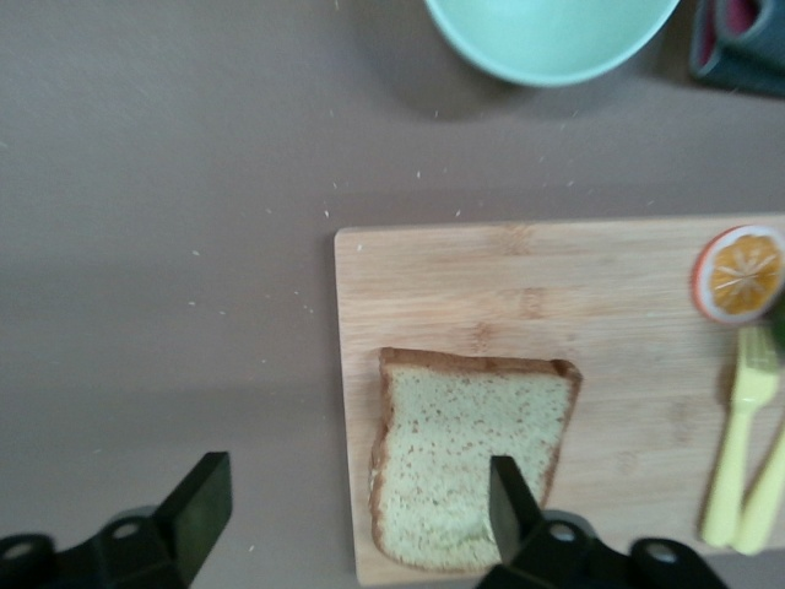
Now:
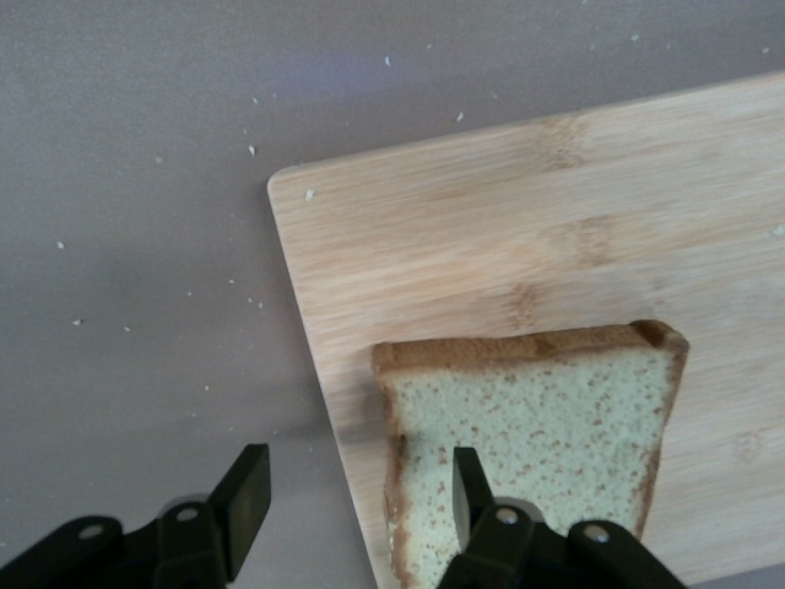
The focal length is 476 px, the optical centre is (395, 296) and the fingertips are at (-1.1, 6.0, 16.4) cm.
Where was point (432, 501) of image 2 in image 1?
[404, 458]
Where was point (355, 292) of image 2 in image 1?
[376, 311]
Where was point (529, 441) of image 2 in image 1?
[473, 426]
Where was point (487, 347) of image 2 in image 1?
[454, 360]
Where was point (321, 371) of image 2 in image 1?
[345, 359]
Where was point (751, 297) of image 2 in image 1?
[631, 355]
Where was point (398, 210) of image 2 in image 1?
[411, 265]
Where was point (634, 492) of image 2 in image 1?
[540, 477]
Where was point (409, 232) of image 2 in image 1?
[416, 279]
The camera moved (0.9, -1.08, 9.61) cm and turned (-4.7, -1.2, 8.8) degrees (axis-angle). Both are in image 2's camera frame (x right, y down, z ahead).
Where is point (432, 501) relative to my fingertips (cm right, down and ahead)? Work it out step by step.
In image 1: (404, 458)
Lens distortion: small
Corrected for the turn = (404, 458) rotated by (4.7, 1.2, -8.8) degrees = (435, 412)
Shift in y = 412 - 501 = -89 px
Pixels from centre = 412 - 296 = 116 px
Depth = (focal length × move down - pixels from centre × move ahead) / shift = (476 × (-1.08) - 116 × 9.61) / (-89) = (-514.08 - 1114.76) / (-89) = -1628.84 / (-89) = 18.3 cm
Right of the camera = (x - centre x) × depth / focal length = (432 - 395) × 18.3 / 476 = 1.4 cm
Down from the camera = (y - centre y) × depth / focal length = (501 - 296) × 18.3 / 476 = 7.9 cm
Offset = (right, down, depth) - fingertips = (1.4, 7.9, 18.3) - (-1.1, 6.0, 16.4) = (2.5, 1.9, 1.9) cm
Would the fingertips close on that exact spot? no
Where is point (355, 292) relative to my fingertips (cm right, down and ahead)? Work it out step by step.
In image 1: (376, 311)
Lens distortion: small, but the shift is too small to rely on once the turn is undone
Depth by eye ≈ 17.0 cm
Right of the camera = (x - centre x) × depth / focal length = (355 - 395) × 17.0 / 476 = -1.4 cm
Down from the camera = (y - centre y) × depth / focal length = (292 - 296) × 17.0 / 476 = -0.1 cm
Offset = (right, down, depth) - fingertips = (-1.4, -0.1, 17.0) - (-1.1, 6.0, 16.4) = (-0.3, -6.1, 0.6) cm
Would the fingertips close on that exact spot? no
